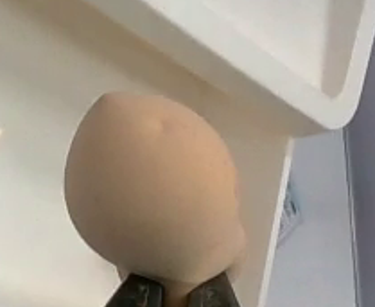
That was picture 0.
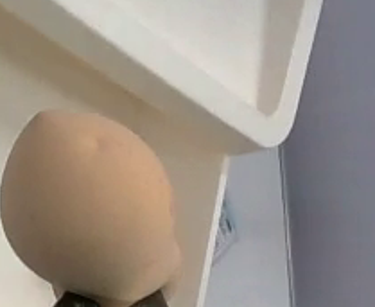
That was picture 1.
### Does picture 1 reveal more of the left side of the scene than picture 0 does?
no

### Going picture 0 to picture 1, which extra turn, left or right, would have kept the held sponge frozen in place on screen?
left

